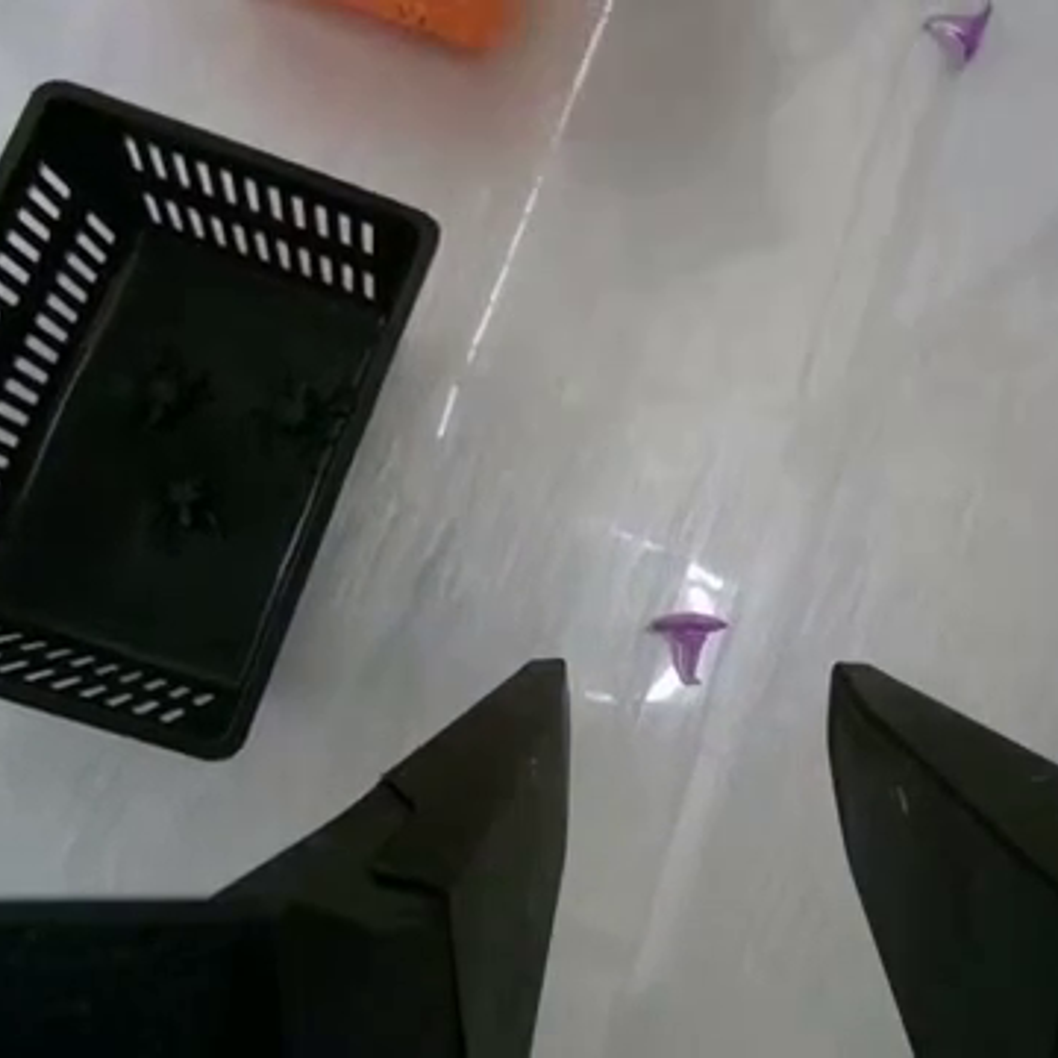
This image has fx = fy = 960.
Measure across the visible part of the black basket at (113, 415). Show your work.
Actual span: about 15.5 cm
Edge pixels: (0, 694), (216, 135)
Span in pixels = sqrt((216 - 0)^2 + (694 - 135)^2) = 599 px
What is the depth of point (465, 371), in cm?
31.3
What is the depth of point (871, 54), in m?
0.36
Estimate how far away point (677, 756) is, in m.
0.30
